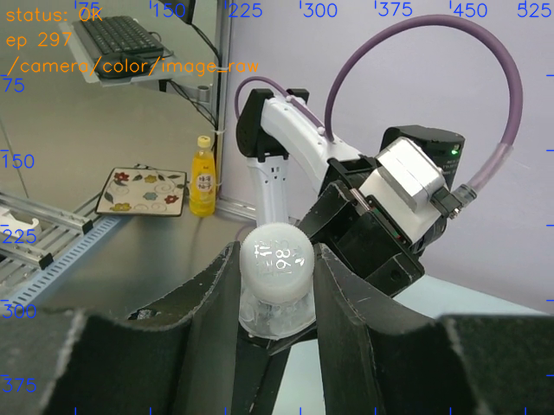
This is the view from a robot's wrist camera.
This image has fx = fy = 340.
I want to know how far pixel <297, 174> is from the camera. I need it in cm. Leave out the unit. 87.9
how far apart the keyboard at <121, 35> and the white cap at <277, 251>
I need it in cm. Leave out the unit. 85.9
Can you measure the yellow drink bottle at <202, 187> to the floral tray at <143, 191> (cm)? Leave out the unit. 20.5
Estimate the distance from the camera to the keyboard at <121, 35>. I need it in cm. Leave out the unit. 78.3
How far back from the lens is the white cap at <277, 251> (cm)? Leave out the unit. 13.6
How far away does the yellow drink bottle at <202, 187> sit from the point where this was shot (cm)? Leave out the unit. 85.2
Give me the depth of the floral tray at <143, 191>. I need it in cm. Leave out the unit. 93.7
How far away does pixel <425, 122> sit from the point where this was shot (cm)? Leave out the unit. 73.2
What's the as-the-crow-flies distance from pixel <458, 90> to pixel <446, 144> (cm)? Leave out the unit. 50.1
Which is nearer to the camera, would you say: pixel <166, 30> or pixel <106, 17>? pixel <166, 30>
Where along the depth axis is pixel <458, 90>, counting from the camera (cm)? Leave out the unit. 68.0
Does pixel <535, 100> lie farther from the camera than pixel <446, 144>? Yes
